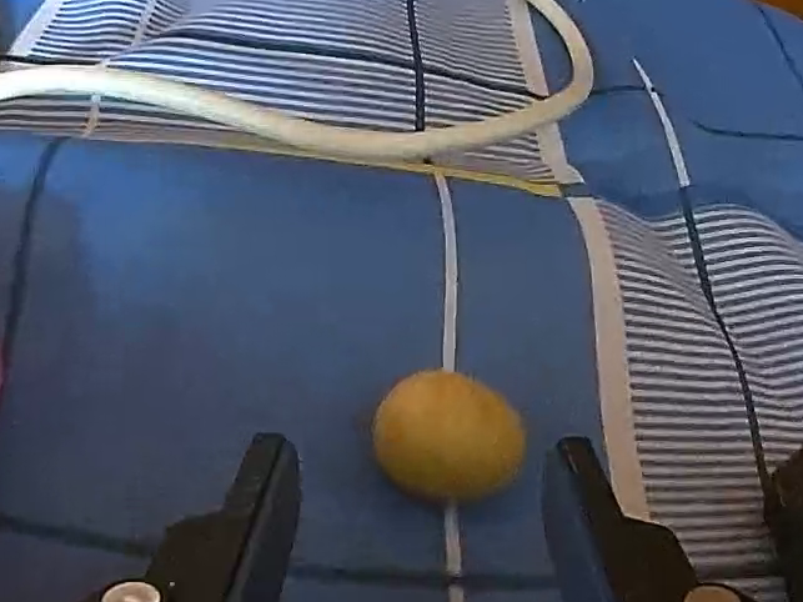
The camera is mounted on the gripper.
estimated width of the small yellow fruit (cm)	2.9
